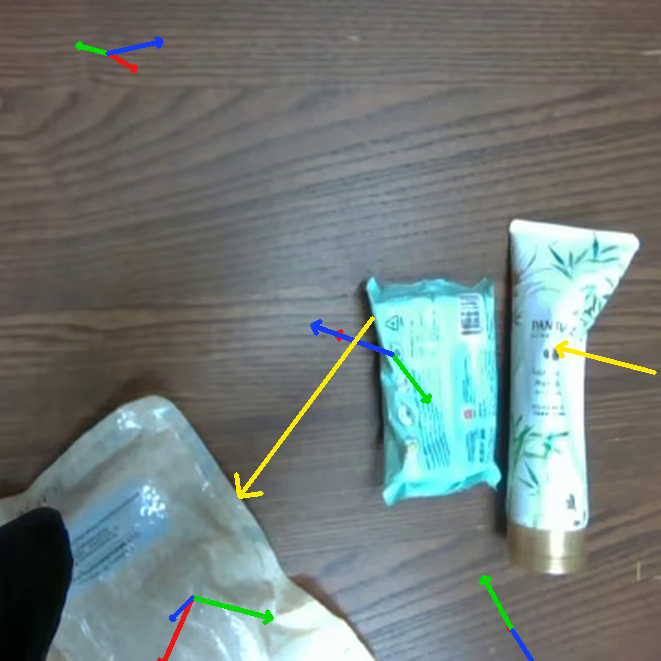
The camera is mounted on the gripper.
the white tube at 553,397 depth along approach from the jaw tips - 0.224 meters.
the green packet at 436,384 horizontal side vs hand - Right.
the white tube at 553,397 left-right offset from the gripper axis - Right: 0.105 meters.
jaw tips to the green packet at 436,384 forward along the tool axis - 0.230 meters.
